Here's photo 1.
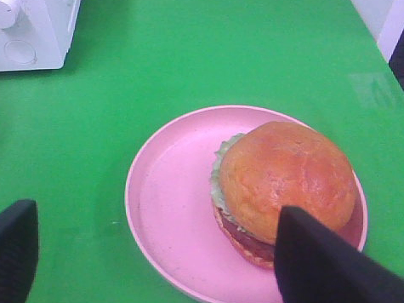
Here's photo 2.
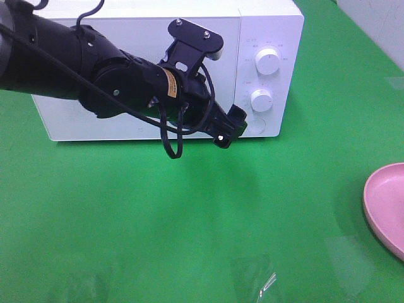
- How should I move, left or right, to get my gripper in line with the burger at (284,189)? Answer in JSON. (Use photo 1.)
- {"result": "right"}
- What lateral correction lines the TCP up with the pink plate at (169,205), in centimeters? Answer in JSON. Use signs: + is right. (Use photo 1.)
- {"right_cm": 1.3}
